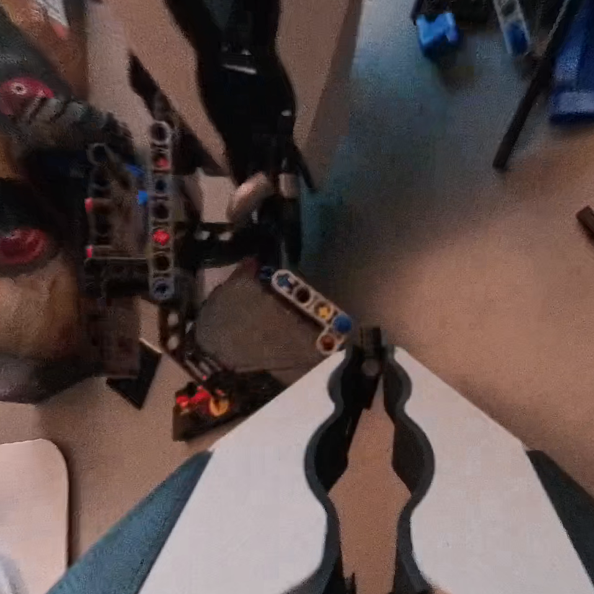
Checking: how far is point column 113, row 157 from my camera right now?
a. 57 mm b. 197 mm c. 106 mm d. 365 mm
b

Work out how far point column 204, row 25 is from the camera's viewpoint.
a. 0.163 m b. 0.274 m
a

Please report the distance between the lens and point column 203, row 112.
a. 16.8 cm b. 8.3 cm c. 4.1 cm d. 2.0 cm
a

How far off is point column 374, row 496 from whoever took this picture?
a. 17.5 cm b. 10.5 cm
a

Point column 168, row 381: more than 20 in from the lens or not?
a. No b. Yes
a

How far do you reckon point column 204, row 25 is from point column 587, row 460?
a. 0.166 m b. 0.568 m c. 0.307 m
a

